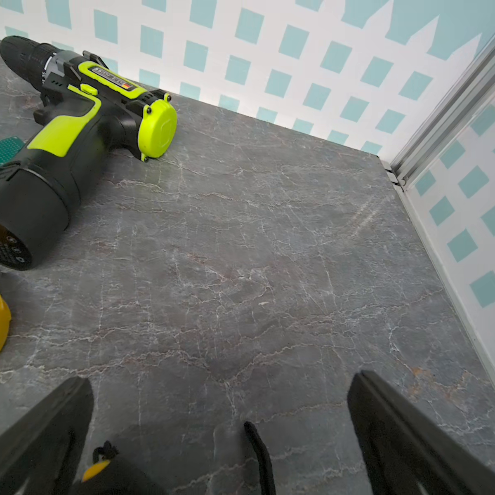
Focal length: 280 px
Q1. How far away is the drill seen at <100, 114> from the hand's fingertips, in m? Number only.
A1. 0.229

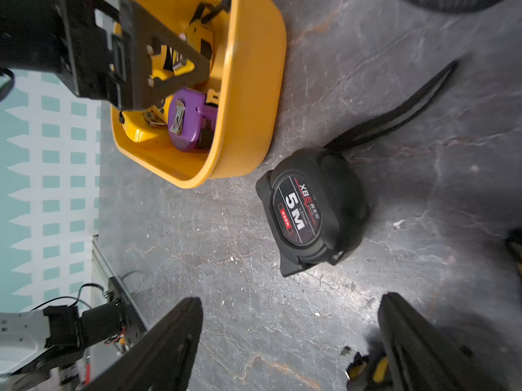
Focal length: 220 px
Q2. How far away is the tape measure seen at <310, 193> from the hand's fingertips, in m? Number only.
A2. 0.058

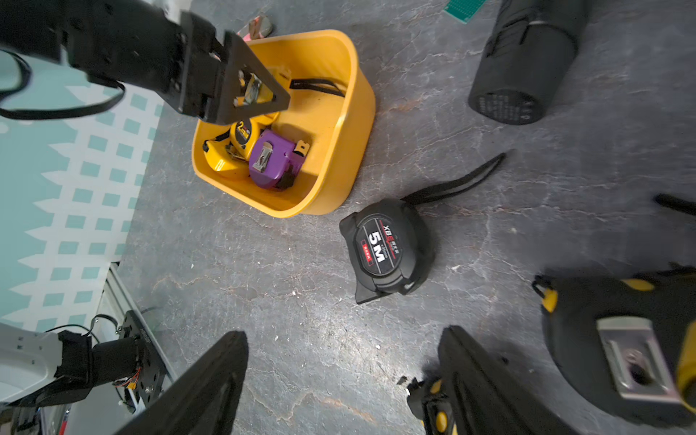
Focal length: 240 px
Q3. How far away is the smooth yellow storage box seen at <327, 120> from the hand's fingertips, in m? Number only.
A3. 0.250

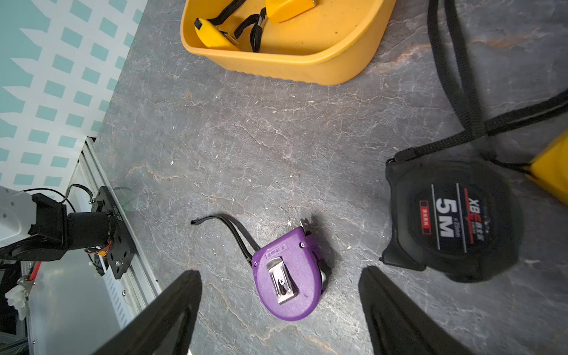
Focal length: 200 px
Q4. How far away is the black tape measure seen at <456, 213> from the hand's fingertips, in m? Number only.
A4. 0.110

